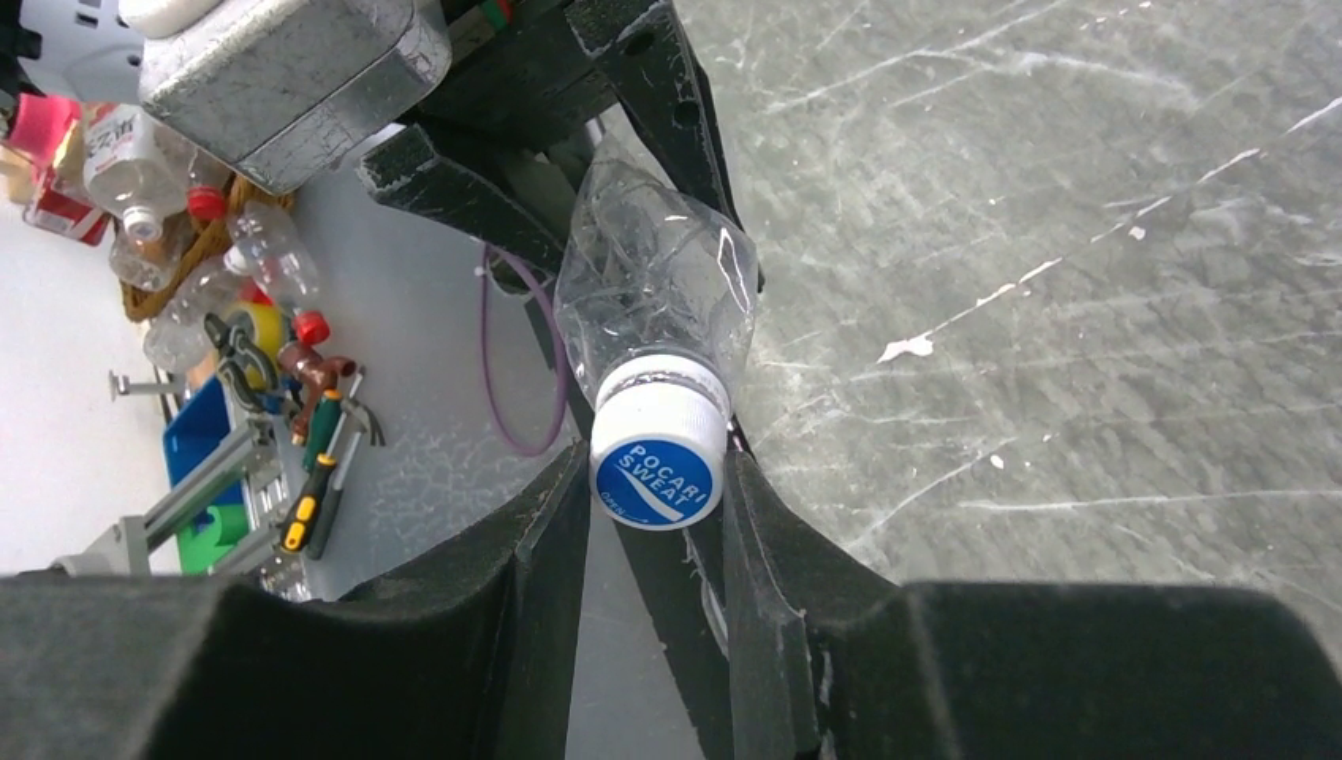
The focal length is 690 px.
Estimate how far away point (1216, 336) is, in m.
0.342
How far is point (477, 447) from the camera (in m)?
0.591
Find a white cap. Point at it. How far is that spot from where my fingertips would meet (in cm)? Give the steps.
Where the fingertips would meet: pixel (656, 463), depth ≈ 14.9 cm
White cap: pixel (659, 428), depth ≈ 14.1 cm
Forward = object depth − fingertip depth = 14.1 − 14.9 = -0.8 cm
Right of the fingertips ≈ 0.1 cm
Down from the fingertips ≈ -0.8 cm
Total distance = √(forward² + right² + down²) = √((-0.8)² + 0.1² + (-0.8)²) = 1.1 cm
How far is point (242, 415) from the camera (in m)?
0.794
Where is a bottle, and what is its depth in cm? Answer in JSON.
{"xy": [654, 288], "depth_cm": 18.6}
